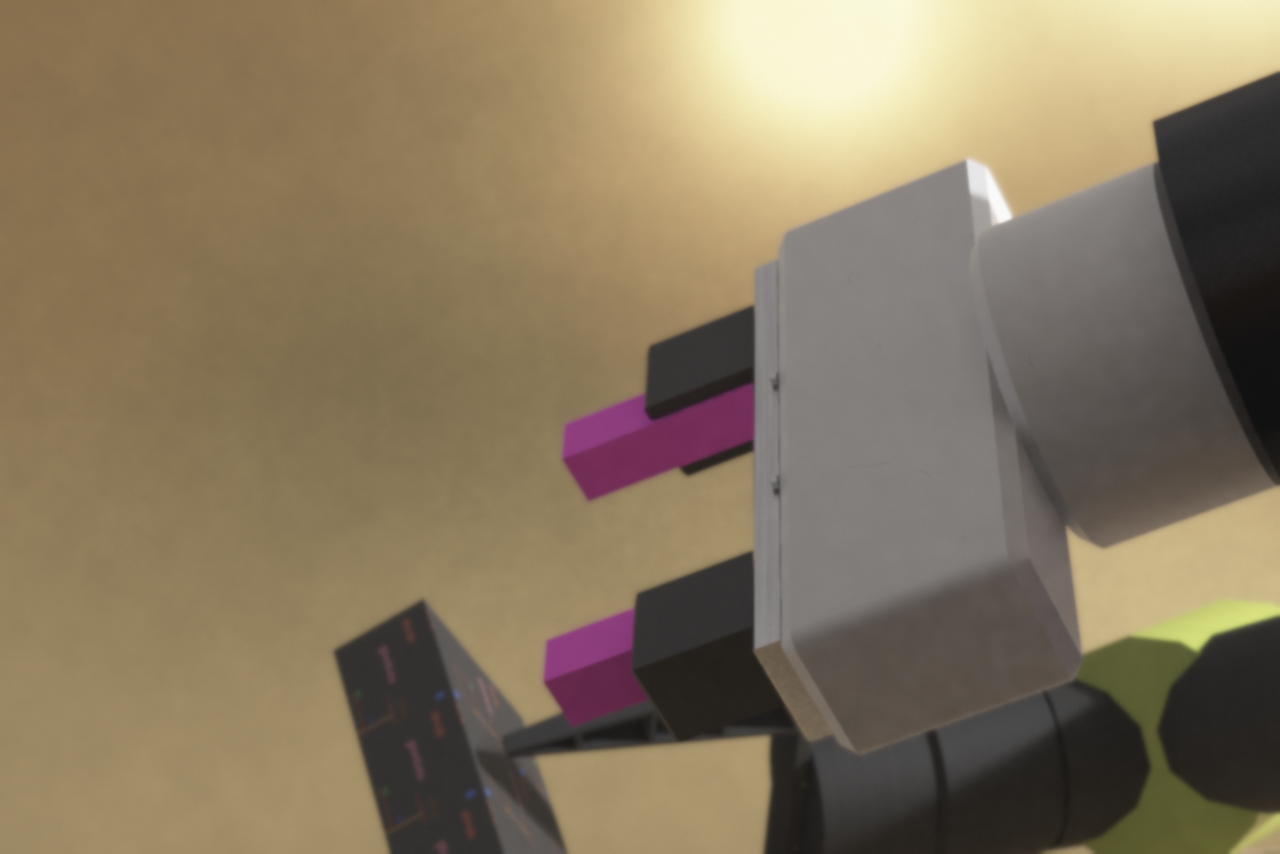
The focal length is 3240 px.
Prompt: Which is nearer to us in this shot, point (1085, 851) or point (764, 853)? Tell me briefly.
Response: Looks like point (764, 853).

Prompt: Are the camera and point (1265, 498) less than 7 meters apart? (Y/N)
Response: Y

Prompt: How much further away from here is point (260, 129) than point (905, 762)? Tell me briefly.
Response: Roughly 2.69 meters.

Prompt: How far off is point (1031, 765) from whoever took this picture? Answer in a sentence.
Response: The depth is 1.23 meters.

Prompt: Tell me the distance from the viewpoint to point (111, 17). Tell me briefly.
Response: Somewhere near 3.90 meters.

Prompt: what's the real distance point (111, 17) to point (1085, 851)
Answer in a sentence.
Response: My estimate is 1.59 meters.

